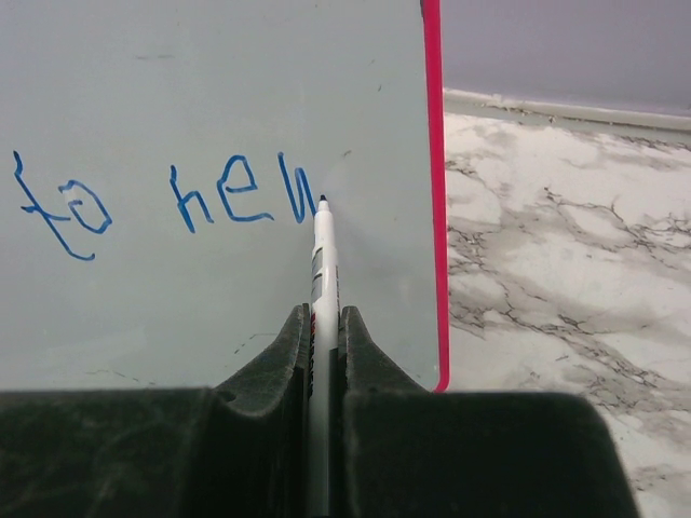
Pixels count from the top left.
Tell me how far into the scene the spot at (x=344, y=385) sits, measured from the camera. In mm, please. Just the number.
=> 83
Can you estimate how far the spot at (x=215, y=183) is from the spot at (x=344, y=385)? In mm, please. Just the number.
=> 129
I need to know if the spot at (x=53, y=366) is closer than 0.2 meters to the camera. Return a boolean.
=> False
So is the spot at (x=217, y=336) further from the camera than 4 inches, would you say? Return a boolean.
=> True
